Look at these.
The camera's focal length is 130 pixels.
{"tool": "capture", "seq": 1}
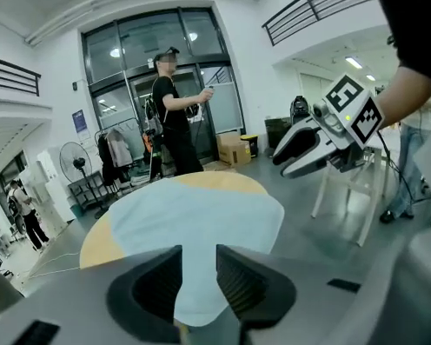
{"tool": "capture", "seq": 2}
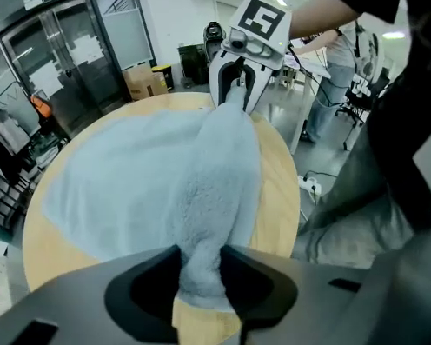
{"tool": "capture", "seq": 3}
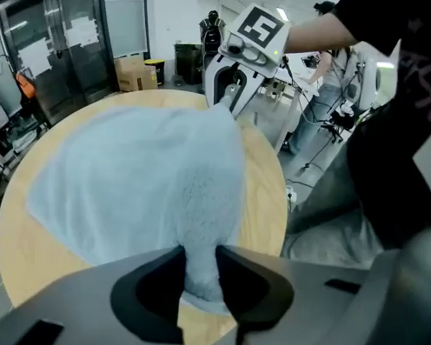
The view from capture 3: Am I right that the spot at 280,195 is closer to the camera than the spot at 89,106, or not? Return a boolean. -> true
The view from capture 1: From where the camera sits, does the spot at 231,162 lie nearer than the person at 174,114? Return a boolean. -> false
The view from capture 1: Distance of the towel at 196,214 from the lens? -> It's roughly 0.32m from the lens.
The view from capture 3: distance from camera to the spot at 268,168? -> Somewhere near 0.20m.
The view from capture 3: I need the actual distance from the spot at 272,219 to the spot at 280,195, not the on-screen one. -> approx 0.04m
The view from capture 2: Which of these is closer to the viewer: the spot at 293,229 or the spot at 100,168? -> The spot at 293,229 is nearer the lens.
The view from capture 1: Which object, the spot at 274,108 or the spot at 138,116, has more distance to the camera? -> The spot at 274,108 is further away.
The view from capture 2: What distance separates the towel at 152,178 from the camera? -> 0.15m.
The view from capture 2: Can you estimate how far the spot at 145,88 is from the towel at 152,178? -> 2.51m or so.
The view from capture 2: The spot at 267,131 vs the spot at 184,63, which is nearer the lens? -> Going with the spot at 267,131.
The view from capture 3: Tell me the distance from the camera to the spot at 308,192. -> Maybe 1.18m.
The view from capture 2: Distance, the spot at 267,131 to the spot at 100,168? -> The distance is about 0.29m.
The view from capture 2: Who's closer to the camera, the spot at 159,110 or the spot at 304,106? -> Going with the spot at 159,110.
